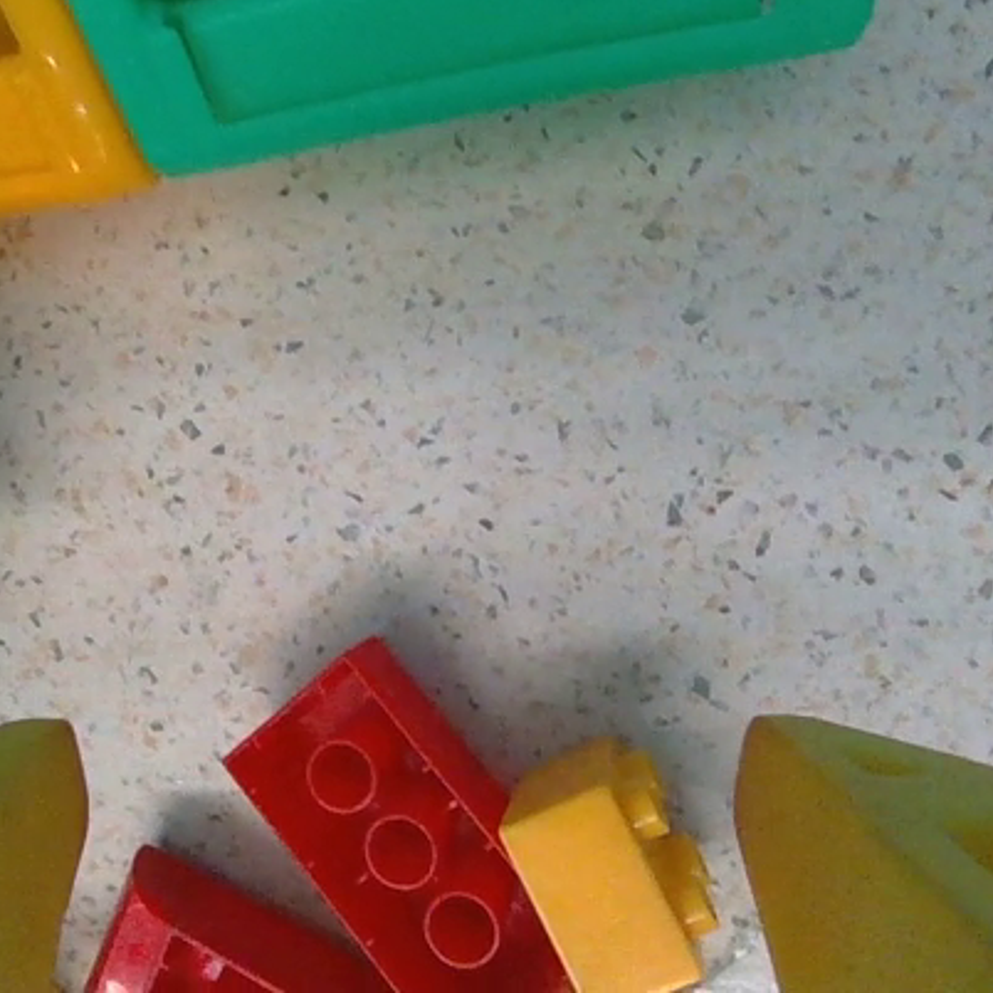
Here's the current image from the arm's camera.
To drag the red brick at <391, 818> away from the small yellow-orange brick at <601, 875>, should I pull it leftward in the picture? yes
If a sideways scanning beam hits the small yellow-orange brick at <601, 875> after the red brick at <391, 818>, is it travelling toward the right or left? right
